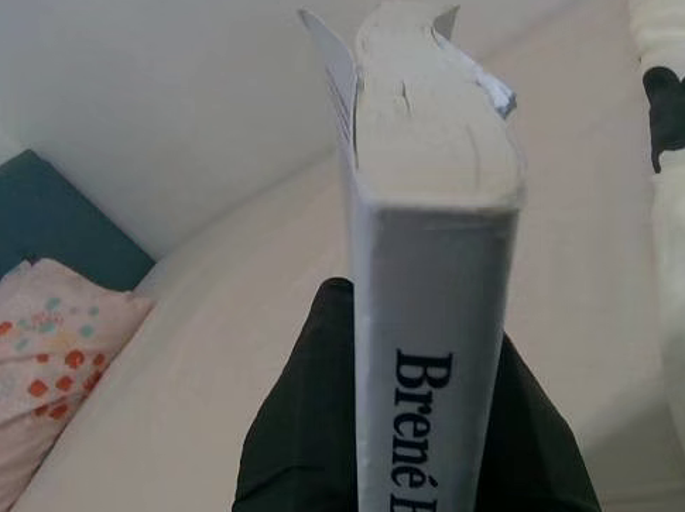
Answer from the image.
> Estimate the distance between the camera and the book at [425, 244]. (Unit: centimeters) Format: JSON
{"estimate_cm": 5.5}
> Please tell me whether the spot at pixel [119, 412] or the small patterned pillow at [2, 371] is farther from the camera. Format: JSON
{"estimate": "small patterned pillow at [2, 371]"}
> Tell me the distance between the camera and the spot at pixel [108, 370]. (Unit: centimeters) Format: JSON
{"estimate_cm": 98.6}
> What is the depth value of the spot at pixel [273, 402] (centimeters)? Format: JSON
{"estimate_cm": 7.3}
